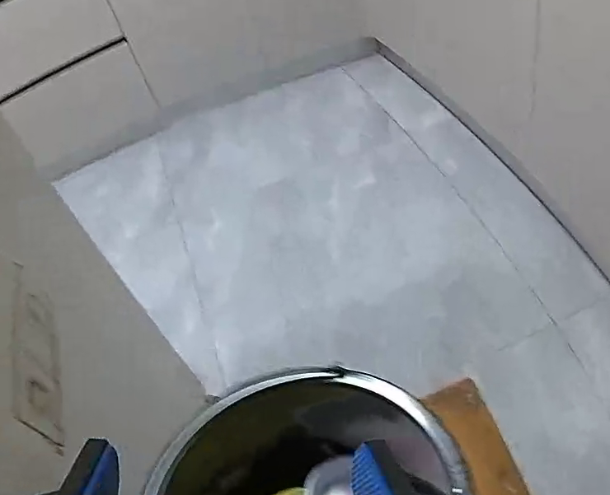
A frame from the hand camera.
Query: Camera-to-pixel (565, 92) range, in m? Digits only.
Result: 1.00
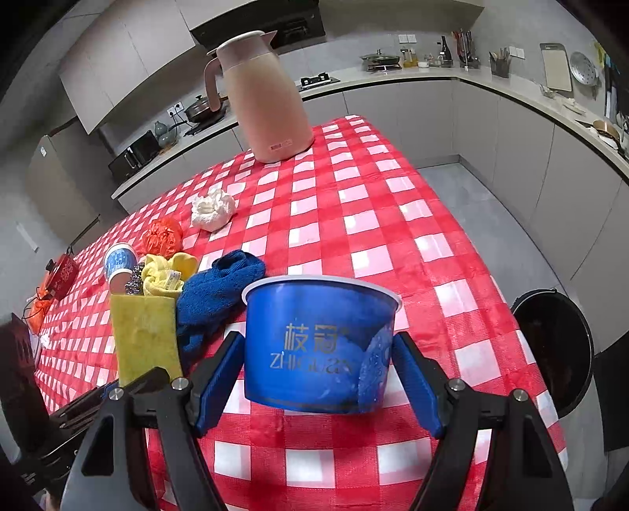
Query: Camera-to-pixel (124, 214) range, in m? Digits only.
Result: 1.75
